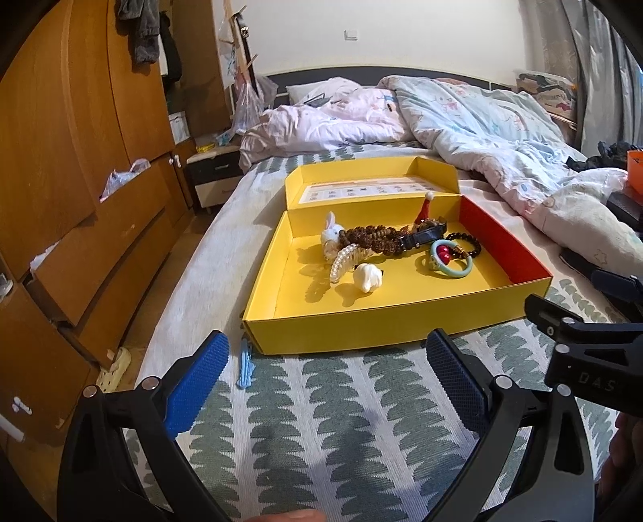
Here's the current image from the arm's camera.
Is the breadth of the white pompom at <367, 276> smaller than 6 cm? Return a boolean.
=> True
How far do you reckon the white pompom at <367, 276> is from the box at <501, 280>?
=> 18.9 cm
